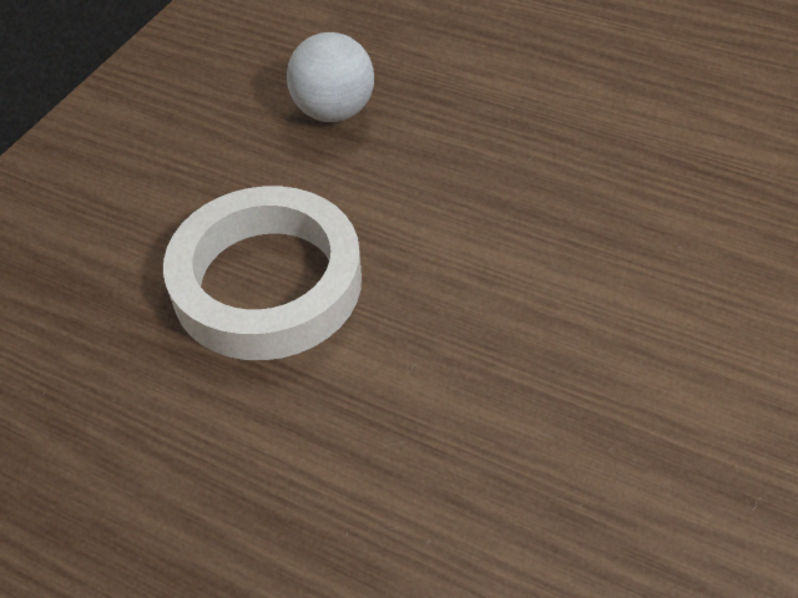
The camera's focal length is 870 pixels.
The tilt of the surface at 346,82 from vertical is 27 deg.
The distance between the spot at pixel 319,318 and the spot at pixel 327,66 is 0.175 metres.
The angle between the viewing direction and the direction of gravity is 38 deg.
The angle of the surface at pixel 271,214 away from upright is 0 deg.
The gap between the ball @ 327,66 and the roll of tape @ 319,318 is 0.070 metres.
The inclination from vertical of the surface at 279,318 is 90 deg.
